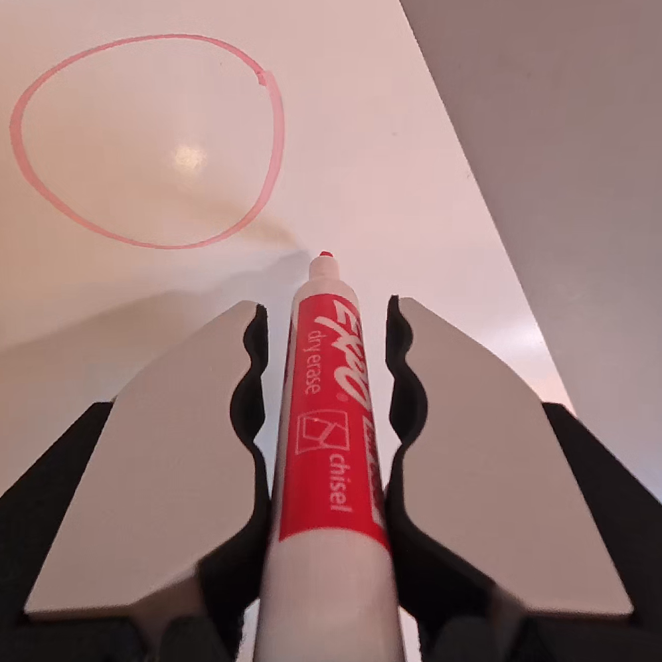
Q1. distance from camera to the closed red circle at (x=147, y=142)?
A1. 16.1 centimetres

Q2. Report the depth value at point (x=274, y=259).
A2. 16.7 centimetres

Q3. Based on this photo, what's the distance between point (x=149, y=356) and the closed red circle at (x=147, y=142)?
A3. 6.5 centimetres

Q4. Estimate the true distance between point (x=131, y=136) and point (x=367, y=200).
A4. 7.4 centimetres

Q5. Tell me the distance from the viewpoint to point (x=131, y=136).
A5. 16.0 centimetres

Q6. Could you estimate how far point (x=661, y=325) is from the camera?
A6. 18.2 centimetres

